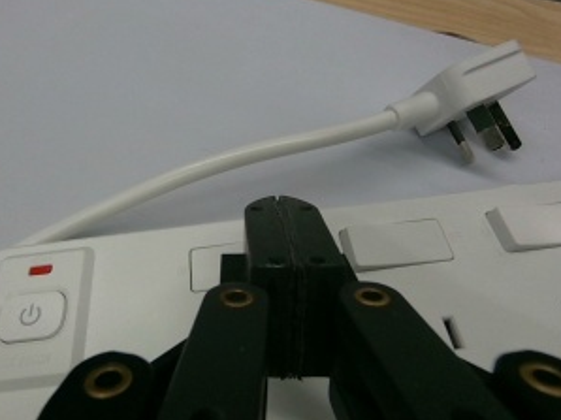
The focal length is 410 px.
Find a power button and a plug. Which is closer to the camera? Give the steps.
Power button: pixel (32, 311), depth ~ 11.1 cm
Plug: pixel (467, 87), depth ~ 14.2 cm
Comparison: 11.1 < 14.2
Closer: power button
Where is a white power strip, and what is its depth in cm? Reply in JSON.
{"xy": [83, 298], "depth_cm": 11.4}
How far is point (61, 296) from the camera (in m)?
0.113
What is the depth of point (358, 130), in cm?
14.9
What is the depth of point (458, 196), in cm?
12.5
